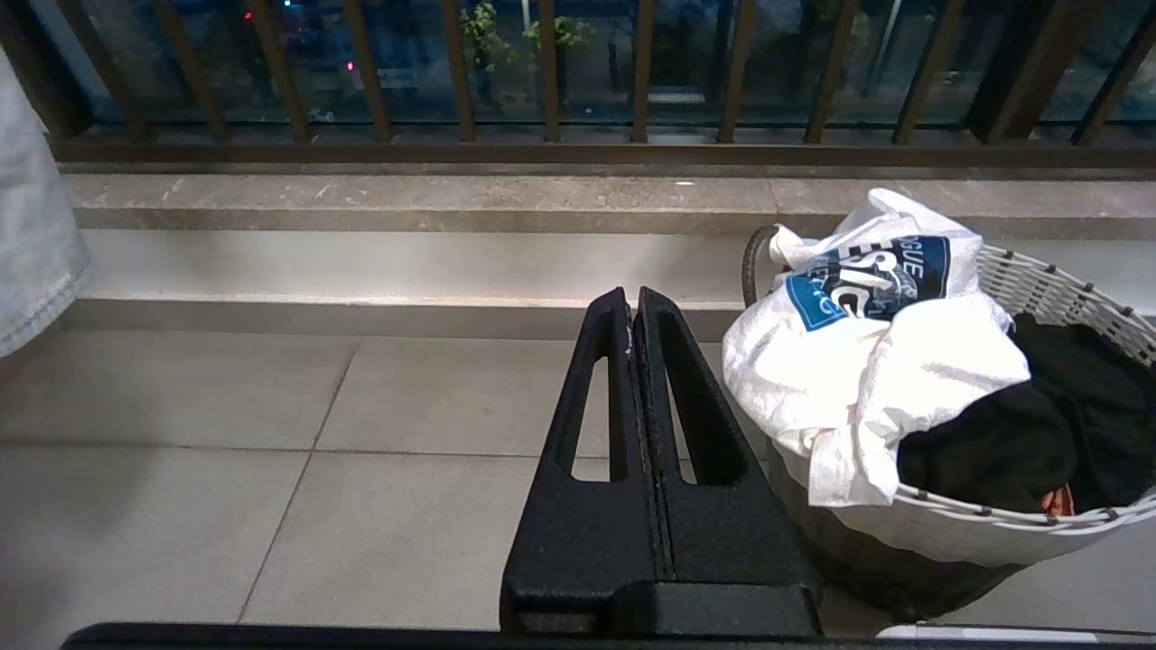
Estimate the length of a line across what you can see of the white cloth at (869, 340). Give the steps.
Actual span ≈ 25.6 cm
Opposite edges: (756, 423), (977, 263)
Span in the image = √((977 − 756)² + (423 − 263)²) = 273 px
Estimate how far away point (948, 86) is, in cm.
85.3
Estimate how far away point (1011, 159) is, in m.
0.847
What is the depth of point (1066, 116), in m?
0.874
